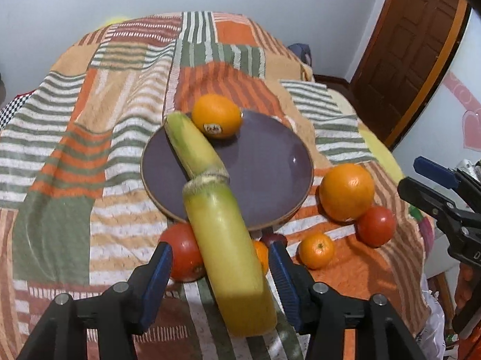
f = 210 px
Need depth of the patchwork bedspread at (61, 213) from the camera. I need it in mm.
It's roughly 177 mm from the lens.

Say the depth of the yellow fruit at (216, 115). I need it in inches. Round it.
About 9 in.

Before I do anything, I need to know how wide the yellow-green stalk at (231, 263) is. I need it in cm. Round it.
I'd estimate 3 cm.

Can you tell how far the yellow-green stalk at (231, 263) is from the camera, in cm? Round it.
Maybe 13 cm.

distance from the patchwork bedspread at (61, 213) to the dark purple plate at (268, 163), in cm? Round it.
roughly 24 cm

